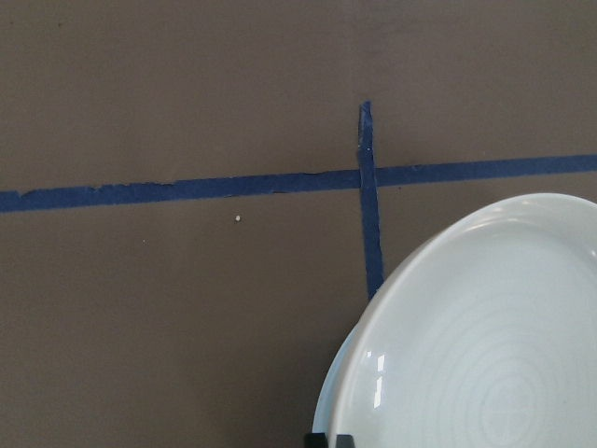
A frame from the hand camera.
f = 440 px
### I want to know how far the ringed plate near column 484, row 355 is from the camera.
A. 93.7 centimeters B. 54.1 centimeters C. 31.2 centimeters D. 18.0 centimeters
D. 18.0 centimeters

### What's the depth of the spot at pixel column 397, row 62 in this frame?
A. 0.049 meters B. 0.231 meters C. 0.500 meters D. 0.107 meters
B. 0.231 meters

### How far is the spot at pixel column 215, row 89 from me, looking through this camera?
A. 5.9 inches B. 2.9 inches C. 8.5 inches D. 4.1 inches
C. 8.5 inches

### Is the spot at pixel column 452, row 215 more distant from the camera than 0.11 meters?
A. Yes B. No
A. Yes

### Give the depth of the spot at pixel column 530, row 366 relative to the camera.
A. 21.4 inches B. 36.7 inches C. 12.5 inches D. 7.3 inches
D. 7.3 inches

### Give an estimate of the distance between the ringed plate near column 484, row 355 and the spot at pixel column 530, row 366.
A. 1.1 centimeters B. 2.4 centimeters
B. 2.4 centimeters

